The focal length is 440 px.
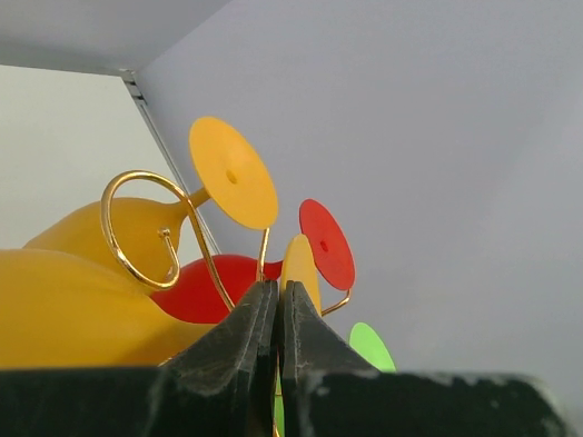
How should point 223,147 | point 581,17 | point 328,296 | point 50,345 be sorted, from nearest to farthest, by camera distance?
point 50,345
point 223,147
point 581,17
point 328,296

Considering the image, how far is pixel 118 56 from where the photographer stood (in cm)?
77.5

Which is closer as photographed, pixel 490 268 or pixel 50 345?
pixel 50 345

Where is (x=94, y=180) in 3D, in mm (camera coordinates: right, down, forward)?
(-282, -54, 627)

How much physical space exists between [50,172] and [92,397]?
618 millimetres

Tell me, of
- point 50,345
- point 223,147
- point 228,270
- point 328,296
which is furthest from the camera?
point 328,296

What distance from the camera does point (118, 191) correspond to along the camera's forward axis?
0.66 metres

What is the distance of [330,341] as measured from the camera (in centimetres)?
8.8

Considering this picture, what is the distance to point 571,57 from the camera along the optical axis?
646 millimetres

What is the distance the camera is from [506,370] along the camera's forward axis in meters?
0.81

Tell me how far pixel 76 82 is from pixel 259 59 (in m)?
0.30

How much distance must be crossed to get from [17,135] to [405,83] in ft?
1.85

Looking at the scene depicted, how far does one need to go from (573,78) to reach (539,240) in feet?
0.86

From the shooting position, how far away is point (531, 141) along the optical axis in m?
0.69

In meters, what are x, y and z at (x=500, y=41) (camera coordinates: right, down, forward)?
(0.317, -0.269, 0.662)

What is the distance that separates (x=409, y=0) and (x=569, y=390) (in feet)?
2.46

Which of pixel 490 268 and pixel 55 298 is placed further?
pixel 490 268

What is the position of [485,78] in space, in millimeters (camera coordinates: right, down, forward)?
(304, -219, 682)

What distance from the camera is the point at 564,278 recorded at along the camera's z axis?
0.73 meters

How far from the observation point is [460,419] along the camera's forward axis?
30 millimetres

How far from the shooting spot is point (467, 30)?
0.67 metres

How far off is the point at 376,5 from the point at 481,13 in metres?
0.16

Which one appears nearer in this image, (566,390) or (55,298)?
(55,298)
